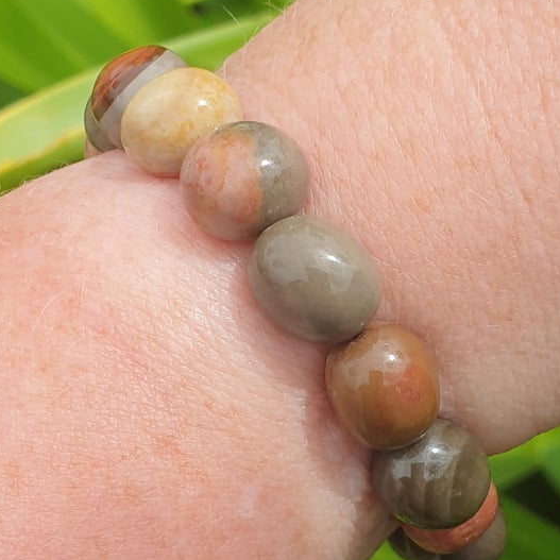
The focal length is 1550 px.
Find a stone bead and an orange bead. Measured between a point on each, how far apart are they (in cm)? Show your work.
Stone bead: at (314, 278), depth ≈ 15.0 cm
Orange bead: at (384, 385), depth ≈ 15.0 cm
Gap in the image plane ≈ 1.2 cm
Depth gap = 15.0 − 15.0 = 0.0 cm
Distance = √(gap in the image plane² + depth gap²) = √(1.2² + 0.0²) = 1.2 cm
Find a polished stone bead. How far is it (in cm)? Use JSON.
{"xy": [244, 181], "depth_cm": 15.3}
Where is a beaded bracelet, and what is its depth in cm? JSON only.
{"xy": [309, 295], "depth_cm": 15.0}
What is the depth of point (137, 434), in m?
0.150
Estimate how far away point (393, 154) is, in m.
0.164
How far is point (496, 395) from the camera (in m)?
0.168
